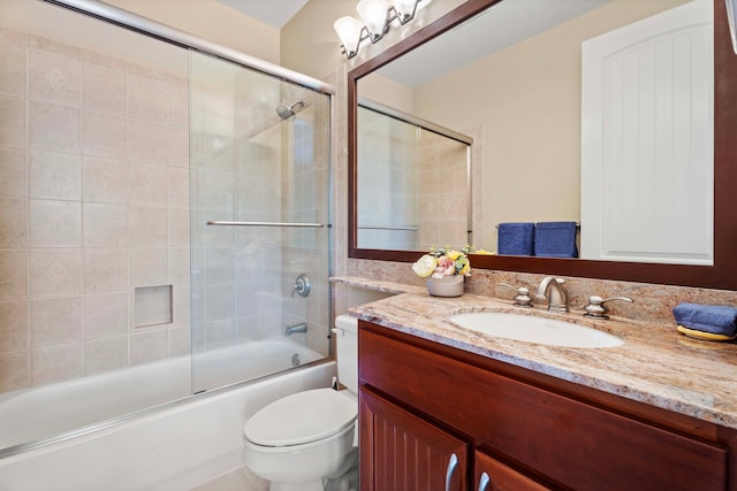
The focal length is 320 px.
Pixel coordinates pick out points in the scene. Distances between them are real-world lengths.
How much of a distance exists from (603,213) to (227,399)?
5.65 ft

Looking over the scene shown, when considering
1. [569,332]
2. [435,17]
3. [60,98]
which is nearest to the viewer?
[569,332]

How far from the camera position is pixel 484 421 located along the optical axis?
659mm

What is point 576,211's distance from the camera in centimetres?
100

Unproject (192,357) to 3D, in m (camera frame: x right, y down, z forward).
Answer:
(-0.89, 0.57, 1.64)

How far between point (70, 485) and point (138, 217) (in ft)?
4.23

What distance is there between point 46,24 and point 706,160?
108 inches

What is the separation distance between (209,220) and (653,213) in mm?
1806

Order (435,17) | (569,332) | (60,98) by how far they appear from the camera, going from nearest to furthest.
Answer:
1. (569,332)
2. (435,17)
3. (60,98)

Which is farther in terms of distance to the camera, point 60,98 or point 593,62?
point 60,98

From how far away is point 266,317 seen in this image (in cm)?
202

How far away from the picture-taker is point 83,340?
177 centimetres

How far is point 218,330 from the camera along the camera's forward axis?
180 cm

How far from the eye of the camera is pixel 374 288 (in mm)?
1457

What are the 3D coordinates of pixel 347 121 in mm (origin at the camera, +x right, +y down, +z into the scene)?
(-122, -710, 1844)

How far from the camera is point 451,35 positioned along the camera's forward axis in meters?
1.33

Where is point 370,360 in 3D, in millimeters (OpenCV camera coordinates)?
(5, 332, 932)

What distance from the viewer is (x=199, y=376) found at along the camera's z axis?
1.62 meters

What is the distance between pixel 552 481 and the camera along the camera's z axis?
0.57 m

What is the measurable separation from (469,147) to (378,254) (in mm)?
677

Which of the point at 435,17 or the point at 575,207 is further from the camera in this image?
the point at 435,17

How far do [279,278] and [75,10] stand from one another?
4.90 ft
